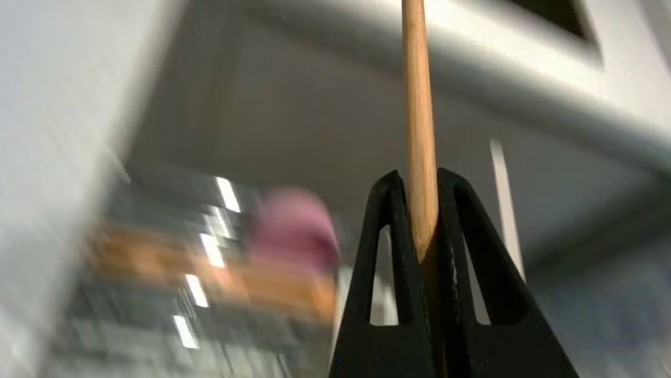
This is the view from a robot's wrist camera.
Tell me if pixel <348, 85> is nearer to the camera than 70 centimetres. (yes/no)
yes

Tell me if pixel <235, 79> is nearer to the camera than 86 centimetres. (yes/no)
yes

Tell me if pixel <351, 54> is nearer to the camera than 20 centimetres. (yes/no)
no

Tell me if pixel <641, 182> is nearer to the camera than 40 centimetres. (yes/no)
no

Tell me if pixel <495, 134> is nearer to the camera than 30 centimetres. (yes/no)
no

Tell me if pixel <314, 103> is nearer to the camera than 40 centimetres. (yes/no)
no

